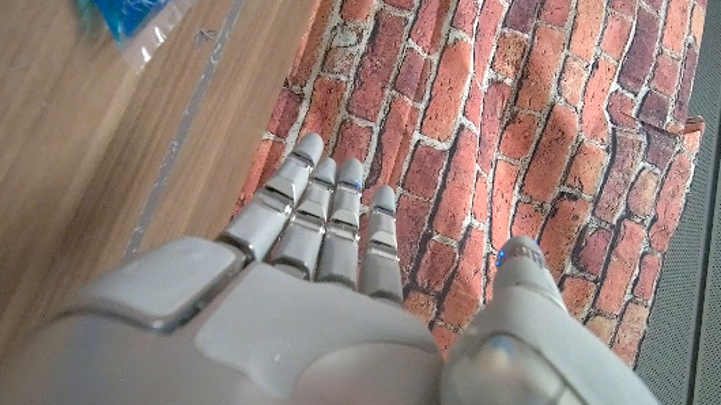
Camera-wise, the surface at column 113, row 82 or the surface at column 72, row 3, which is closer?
Closer: the surface at column 72, row 3
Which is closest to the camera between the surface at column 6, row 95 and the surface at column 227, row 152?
Should be the surface at column 6, row 95.
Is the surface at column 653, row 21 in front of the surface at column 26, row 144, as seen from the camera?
nope
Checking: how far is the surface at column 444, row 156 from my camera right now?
Maybe 55.7 cm.
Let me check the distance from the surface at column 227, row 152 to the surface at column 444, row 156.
I'd say 36.5 cm.
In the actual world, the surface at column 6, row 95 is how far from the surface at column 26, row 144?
About 2.2 cm apart.
